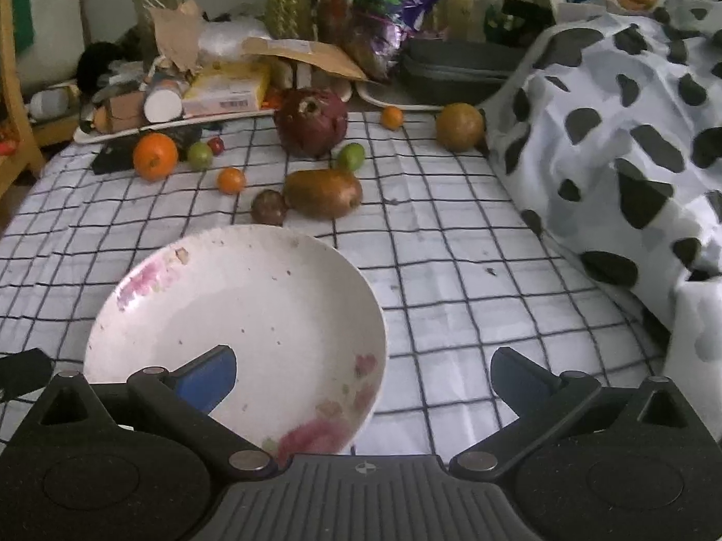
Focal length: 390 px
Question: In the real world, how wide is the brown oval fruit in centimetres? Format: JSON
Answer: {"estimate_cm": 4.4}

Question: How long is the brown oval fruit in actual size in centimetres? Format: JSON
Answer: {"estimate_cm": 7.1}

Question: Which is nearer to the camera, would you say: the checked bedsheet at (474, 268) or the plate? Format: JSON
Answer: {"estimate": "plate"}

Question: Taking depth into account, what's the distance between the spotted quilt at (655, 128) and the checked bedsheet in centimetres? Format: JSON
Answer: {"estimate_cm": 28.3}

